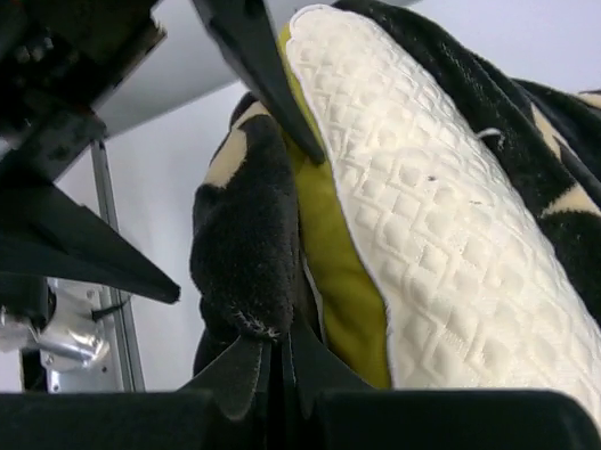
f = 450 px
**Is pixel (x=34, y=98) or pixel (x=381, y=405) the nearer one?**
Pixel (x=381, y=405) is closest.

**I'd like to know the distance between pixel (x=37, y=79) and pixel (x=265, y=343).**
The distance is about 121 millimetres.

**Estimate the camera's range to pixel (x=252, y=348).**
The camera is 102 millimetres from pixel (x=252, y=348).

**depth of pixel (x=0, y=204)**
About 145 millimetres.

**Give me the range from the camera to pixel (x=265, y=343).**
Around 105 millimetres.

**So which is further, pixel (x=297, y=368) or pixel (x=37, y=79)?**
The farther one is pixel (x=37, y=79).

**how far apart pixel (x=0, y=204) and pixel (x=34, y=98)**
They're about 38 millimetres apart.

